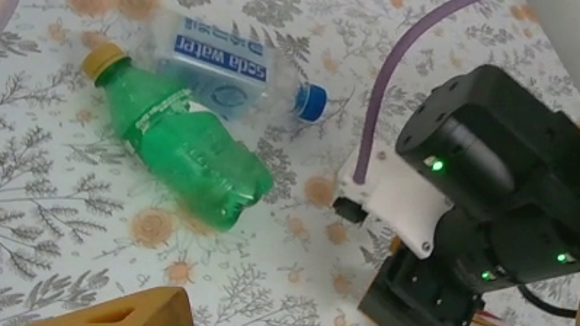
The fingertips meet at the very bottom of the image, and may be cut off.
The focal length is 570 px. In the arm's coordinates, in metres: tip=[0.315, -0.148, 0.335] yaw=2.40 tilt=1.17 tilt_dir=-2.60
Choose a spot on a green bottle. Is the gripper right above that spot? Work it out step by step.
Green bottle: at (176, 134)
Going straight down, the gripper lands: below the image
Gap right in the image ≈ 0.007 m
Gap up in the image ≈ 0.191 m
Image right, in the arm's axes = (cos(yaw), sin(yaw)) = (cos(2.40), sin(2.40)) = (-0.737, 0.675)
Image up, in the arm's axes = (-sin(yaw), cos(yaw)) = (-0.675, -0.737)
Move = gap right × image right + gap up × image up = 0.007 × (-0.737, 0.675) + 0.191 × (-0.675, -0.737) = (-0.134, -0.136) m
Goal = tip + move = (0.315, -0.148) + (-0.134, -0.136) = (0.181, -0.284) m
Distance to move = √((-0.134)² + (-0.136)²) = 0.191 m
Lined up (within 0.02 m)? 0.191 ≥ 0.02, so no
